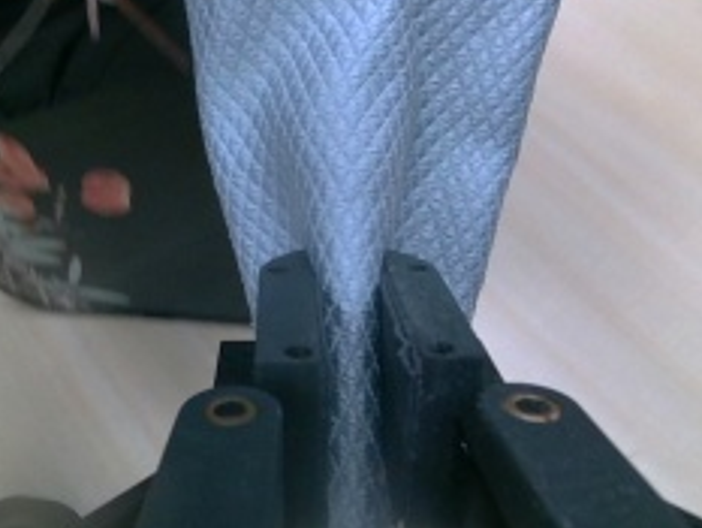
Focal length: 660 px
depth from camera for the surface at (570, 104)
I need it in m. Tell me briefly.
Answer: Around 0.321 m.
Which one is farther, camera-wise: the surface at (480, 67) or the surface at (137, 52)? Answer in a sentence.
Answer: The surface at (137, 52) is farther.
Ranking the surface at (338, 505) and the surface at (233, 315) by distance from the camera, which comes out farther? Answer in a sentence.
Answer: The more distant is the surface at (233, 315).
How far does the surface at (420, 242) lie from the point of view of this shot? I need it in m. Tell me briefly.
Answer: 0.101 m from the camera.
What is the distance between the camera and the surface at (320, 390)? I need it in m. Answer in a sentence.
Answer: I'd estimate 0.075 m.
